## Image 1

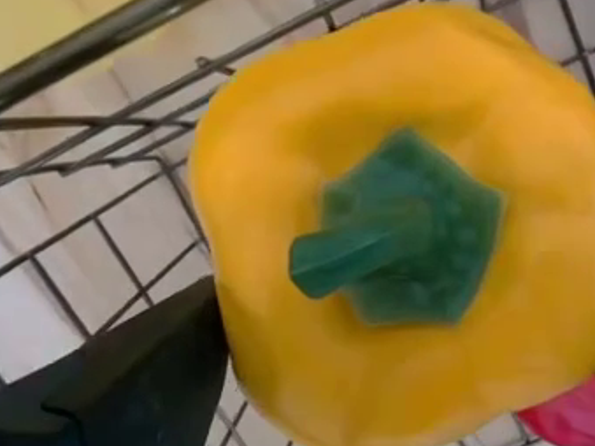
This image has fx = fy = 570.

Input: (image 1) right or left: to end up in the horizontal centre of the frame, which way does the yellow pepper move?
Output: left
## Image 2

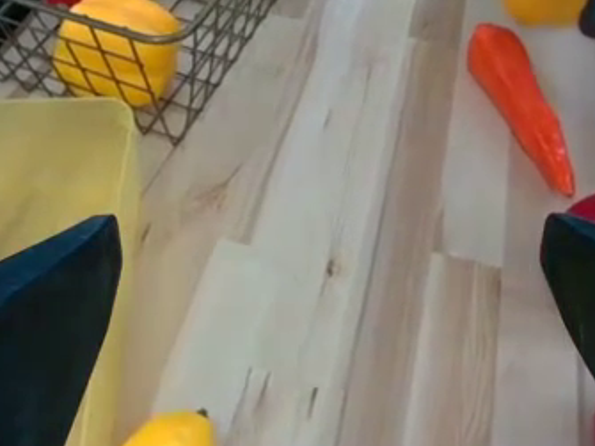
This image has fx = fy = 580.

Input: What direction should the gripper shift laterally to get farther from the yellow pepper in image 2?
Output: right
